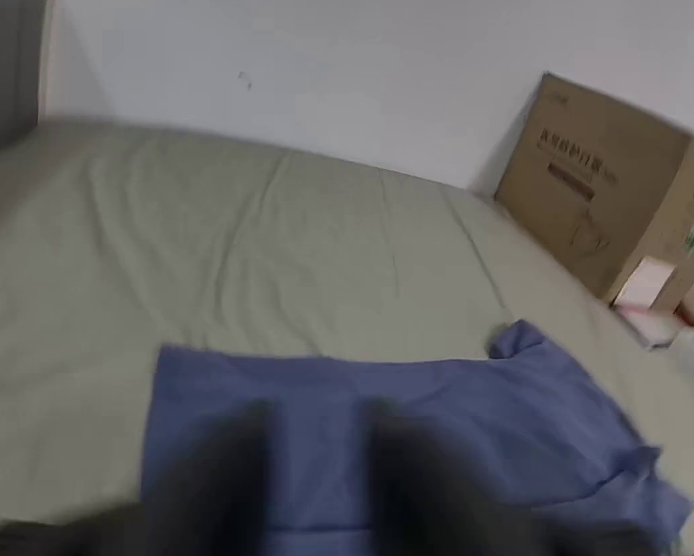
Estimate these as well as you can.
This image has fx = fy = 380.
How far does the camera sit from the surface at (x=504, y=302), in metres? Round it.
approx. 0.69 m
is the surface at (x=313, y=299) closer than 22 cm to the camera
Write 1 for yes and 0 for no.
0
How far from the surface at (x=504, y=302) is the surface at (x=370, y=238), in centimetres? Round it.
approx. 29 cm
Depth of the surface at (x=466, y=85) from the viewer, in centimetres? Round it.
approx. 105 cm
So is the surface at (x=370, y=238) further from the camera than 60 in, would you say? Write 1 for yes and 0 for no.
0
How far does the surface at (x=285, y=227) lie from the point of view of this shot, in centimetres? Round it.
approx. 68 cm
